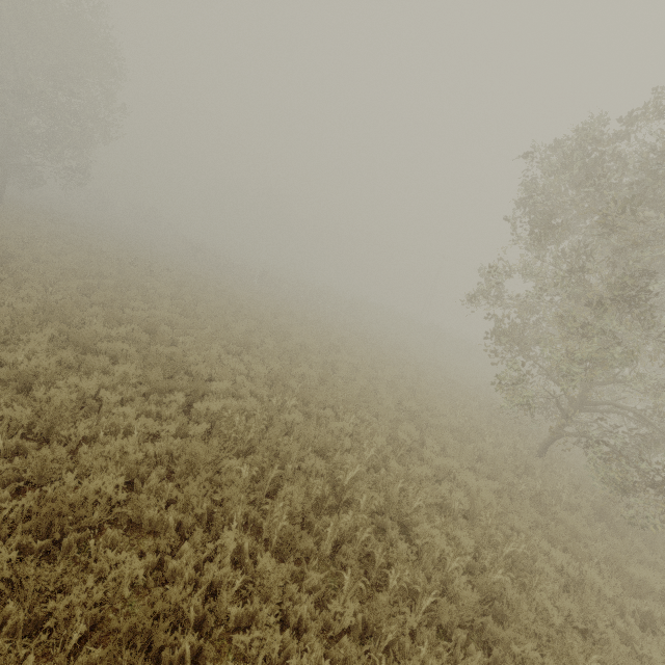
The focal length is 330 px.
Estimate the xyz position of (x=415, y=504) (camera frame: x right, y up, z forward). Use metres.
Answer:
(1.73, -3.60, 6.96)

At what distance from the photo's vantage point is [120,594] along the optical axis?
12.5ft

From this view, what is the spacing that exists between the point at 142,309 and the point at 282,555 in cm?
1200

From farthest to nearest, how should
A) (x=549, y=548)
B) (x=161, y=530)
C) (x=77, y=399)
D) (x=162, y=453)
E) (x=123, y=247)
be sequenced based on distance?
(x=123, y=247) → (x=549, y=548) → (x=77, y=399) → (x=162, y=453) → (x=161, y=530)

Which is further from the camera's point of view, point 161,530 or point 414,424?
point 414,424

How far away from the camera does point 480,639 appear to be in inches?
199

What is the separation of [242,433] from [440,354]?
2439 centimetres

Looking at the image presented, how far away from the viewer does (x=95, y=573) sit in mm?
4012

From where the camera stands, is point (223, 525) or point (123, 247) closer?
point (223, 525)

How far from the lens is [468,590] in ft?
16.7

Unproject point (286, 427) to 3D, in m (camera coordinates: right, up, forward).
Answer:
(-1.24, -2.56, 8.94)

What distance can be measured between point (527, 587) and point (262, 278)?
33.0 m

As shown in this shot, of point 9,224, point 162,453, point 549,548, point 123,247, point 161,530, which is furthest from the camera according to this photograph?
point 123,247

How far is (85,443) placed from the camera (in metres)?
6.14

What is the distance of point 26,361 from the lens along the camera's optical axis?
22.2 feet

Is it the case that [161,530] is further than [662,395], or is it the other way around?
[662,395]

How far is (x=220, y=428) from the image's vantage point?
7.01m

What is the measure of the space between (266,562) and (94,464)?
3.19 metres

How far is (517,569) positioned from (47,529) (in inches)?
295

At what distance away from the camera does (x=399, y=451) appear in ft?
29.0

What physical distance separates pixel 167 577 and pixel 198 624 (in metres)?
0.71

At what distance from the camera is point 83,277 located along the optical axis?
14.7m

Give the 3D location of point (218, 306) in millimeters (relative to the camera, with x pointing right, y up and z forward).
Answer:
(-6240, 1453, 18234)
